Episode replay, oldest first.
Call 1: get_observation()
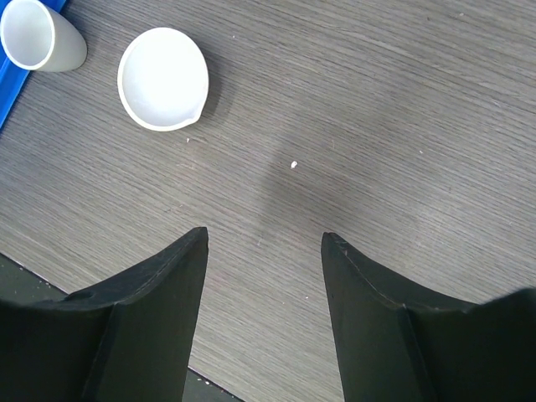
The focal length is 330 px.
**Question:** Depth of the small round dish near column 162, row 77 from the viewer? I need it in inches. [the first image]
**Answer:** 8.9 in

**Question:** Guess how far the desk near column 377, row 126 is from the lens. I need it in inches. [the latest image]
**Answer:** 8.3 in

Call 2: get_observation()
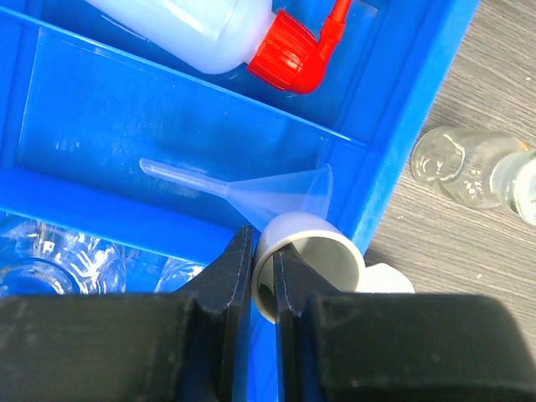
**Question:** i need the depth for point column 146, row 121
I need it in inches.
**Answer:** 7.8 in

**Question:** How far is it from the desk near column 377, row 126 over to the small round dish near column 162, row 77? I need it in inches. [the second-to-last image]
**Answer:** 5.8 in

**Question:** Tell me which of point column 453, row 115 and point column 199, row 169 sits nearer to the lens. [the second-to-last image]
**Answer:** point column 453, row 115

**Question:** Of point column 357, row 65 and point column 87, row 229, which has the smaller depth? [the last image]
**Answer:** point column 87, row 229

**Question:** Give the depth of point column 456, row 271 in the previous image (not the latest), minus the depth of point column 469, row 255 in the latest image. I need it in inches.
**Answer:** -1.9 in

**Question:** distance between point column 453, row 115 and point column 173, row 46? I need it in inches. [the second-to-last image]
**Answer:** 7.2 in

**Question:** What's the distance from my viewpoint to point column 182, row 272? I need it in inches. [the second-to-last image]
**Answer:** 4.2 in

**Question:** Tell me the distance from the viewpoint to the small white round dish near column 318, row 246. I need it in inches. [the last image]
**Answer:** 5.9 in

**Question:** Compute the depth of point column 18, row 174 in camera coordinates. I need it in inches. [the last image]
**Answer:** 7.4 in

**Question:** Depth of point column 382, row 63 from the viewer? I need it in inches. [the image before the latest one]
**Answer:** 8.0 in

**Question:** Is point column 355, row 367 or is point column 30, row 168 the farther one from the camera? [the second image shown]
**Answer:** point column 30, row 168

